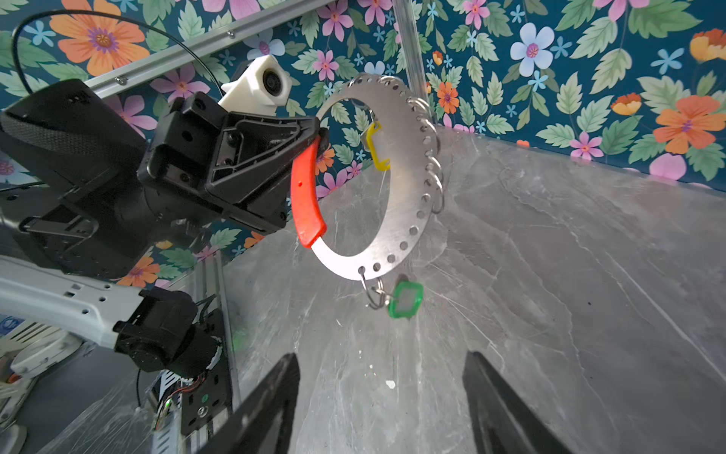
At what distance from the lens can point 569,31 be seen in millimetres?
444

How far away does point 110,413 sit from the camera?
0.421m

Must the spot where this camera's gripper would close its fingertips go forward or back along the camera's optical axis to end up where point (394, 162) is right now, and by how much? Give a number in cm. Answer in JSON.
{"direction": "forward", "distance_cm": 4.0}

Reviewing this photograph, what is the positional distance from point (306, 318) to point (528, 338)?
1.108 ft

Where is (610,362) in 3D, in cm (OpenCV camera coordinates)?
(24.9, 14.6, 27.7)

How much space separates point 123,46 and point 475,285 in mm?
736

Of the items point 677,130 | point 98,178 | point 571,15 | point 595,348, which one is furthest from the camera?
point 571,15

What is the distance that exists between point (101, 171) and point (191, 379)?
0.362 m

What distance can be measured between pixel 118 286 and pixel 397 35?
80.9cm

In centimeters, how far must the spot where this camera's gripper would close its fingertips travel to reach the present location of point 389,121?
11.4

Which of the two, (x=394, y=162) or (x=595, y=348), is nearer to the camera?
(x=394, y=162)

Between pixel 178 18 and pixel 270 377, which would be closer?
pixel 270 377

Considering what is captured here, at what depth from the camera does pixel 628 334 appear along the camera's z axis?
0.948 feet

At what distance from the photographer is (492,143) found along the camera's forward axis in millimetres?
643

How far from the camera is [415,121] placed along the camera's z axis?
5.37 inches

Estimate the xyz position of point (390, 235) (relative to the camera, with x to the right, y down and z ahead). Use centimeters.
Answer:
(0.5, 0.7, 12.2)

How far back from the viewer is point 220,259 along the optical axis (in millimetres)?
656

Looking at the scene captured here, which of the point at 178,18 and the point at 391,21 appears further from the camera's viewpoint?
the point at 391,21

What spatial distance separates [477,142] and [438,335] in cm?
49.0

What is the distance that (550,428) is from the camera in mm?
256

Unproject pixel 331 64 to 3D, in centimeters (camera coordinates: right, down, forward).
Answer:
(-13.0, -38.3, 67.3)

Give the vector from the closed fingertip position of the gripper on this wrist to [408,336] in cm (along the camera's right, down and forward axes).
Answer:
(4.2, 10.7, 27.1)

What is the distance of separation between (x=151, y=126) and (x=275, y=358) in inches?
20.24

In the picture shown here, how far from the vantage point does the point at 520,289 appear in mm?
364

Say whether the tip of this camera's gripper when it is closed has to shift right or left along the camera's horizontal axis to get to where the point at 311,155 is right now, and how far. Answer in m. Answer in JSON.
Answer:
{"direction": "left", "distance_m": 0.044}

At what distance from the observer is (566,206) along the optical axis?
17.26 inches

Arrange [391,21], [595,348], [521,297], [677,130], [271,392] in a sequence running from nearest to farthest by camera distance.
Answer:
[271,392]
[595,348]
[521,297]
[677,130]
[391,21]
